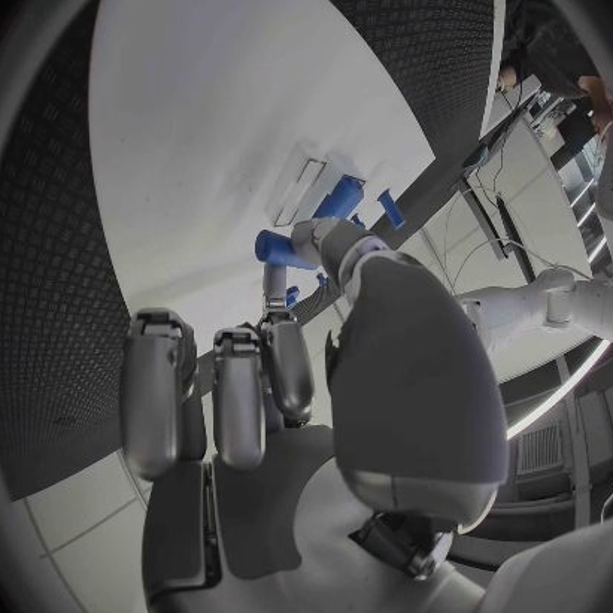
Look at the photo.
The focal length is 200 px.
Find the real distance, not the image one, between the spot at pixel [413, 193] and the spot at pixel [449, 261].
52.7 inches
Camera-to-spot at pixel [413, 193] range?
14.6 inches
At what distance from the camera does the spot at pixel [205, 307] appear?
8.3 inches
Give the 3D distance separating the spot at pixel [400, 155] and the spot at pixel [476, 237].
61.2 inches
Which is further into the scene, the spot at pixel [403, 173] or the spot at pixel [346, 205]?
the spot at pixel [403, 173]
